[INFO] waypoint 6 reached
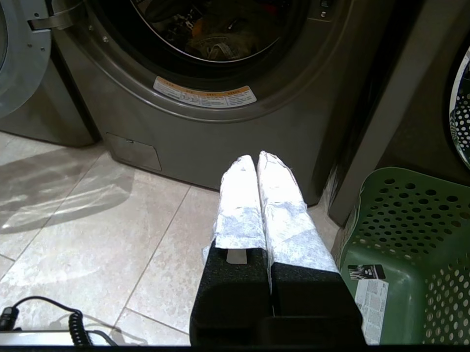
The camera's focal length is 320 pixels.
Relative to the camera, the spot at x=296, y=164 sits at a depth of 0.765 metres.
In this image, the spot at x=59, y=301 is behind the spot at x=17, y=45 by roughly 0.163 metres.
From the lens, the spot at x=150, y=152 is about 0.915 metres away.
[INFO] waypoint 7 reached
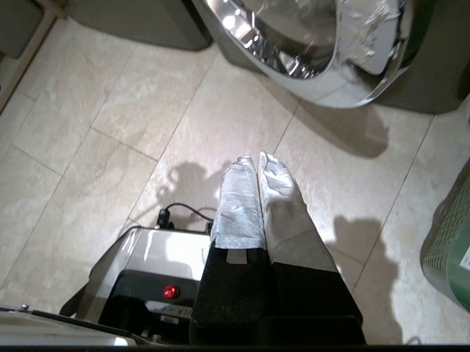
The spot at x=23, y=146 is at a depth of 1.275 metres.
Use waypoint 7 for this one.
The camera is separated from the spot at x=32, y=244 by 1.136 metres.
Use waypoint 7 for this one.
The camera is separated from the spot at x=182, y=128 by 1.047 metres.
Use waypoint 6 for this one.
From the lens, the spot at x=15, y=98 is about 0.698 metres away.
